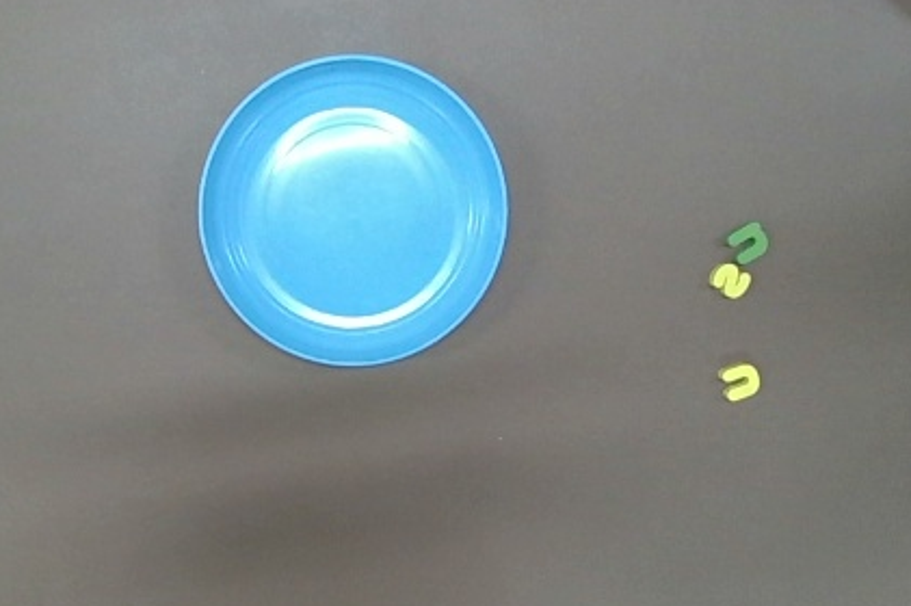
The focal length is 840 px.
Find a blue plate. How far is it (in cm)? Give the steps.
Location: (355, 185)
Opposite edges: (200, 211), (507, 211)
Size in the image = 507 - 200 = 307 px
Actual size: about 19.7 cm
Depth = focal length * actual size / size in the image = 840 * 19.7 / 307 = 53.9 cm
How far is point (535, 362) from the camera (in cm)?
57.9
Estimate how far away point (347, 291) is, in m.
0.561
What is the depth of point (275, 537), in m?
0.596
